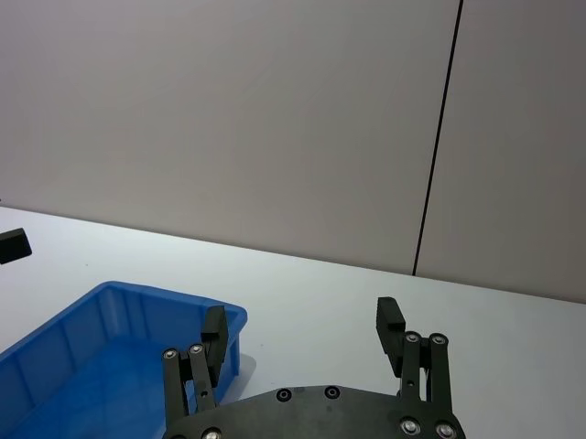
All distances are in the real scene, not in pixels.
spatial distance the spot at (397, 348) to the spot at (159, 134): 57.2 centimeters
Euclidean distance the spot at (51, 376) to the spot at (552, 367): 52.8 centimeters
measured distance the spot at (544, 361) to the spot at (132, 300): 47.1 centimeters
the spot at (132, 300) z distance from camera: 40.1 centimeters
closest to lens, the spot at (301, 276) or the spot at (544, 361): The spot at (544, 361)
